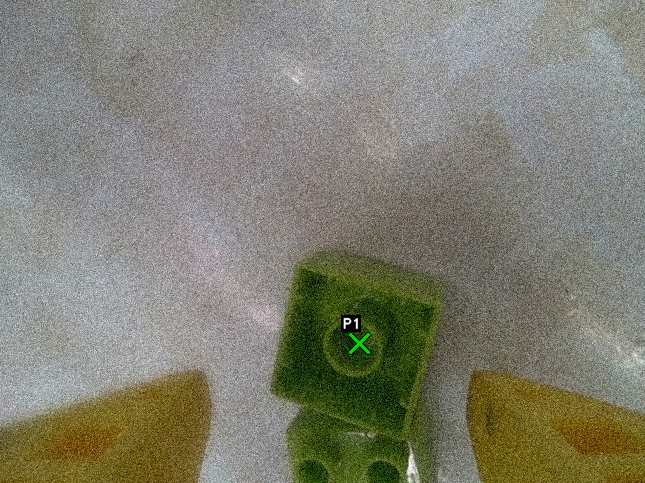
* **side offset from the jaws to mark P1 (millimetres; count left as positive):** -5
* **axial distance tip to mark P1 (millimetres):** 13
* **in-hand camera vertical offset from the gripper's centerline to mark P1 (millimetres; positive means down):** -3
